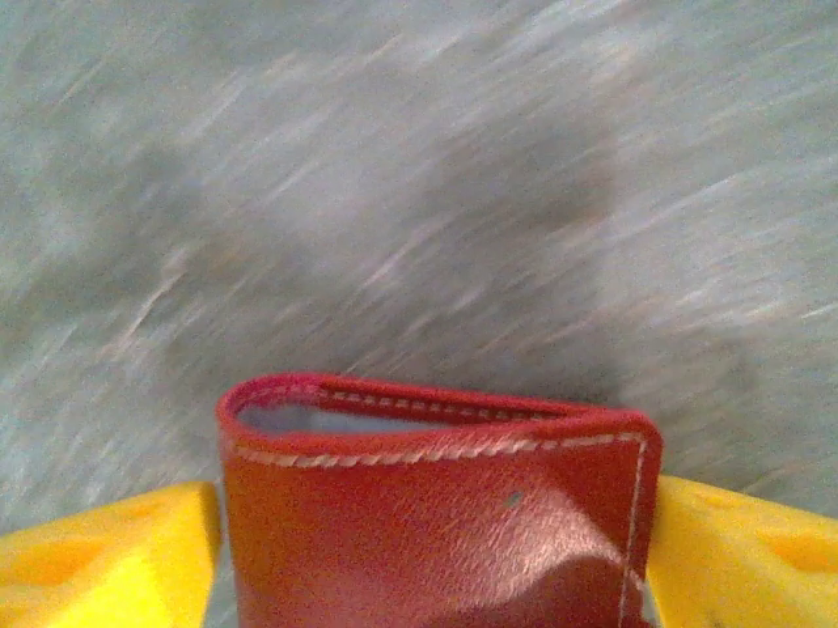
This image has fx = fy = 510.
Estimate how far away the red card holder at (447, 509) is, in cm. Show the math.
Actual size: about 6.6 cm
Edge pixels: (227, 501), (654, 501)
Size in the image = 654 - 227 = 427 px
Distance from the camera = focal length * actual size / size in the image = 510 * 6.6 / 427 = 7.9 cm
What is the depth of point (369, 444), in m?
0.072
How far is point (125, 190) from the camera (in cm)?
9.7
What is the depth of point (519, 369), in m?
0.092
